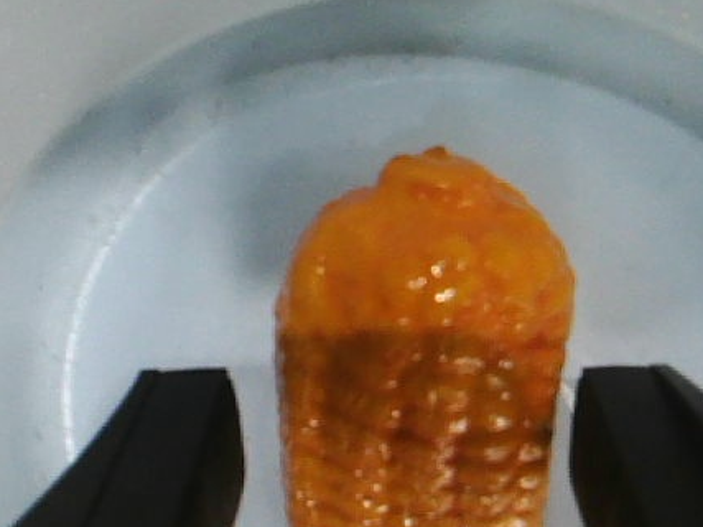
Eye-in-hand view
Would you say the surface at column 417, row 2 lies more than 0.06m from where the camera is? yes
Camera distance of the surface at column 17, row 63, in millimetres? 152
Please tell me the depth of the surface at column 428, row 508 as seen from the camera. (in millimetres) 112
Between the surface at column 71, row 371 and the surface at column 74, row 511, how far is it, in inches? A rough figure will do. 3
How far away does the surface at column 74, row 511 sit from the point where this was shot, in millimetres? 87
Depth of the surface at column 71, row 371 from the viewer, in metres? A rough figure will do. 0.17
